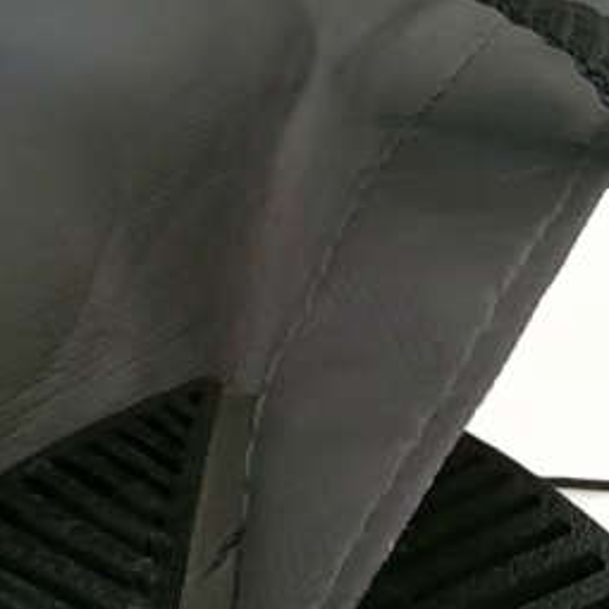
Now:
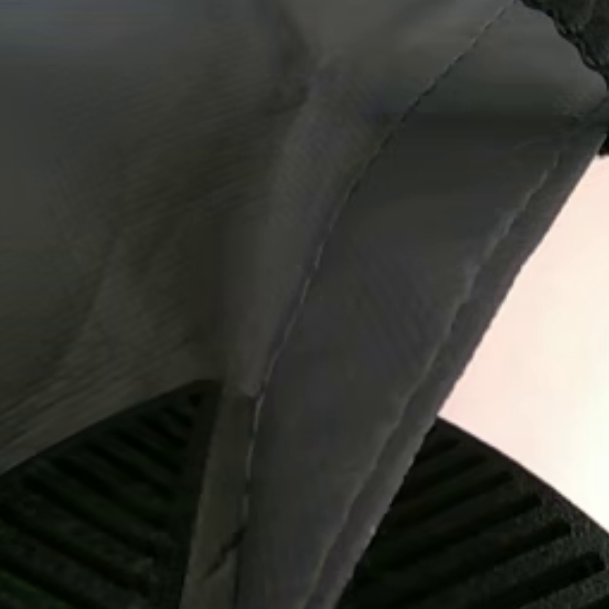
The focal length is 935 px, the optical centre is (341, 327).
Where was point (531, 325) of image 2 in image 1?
[534, 328]
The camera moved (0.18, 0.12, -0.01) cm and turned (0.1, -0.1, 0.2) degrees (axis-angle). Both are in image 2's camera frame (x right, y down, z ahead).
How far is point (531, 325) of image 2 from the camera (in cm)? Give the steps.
Same point in image 1: (534, 328)
Lens distortion: small
Corrected for the turn = (534, 328) rotated by (-0.1, 0.1, -0.2) degrees = (536, 329)
Disparity in x = 536 - 531 = 5 px, too small to triangulate
Estimated depth ≈ 37.6 cm
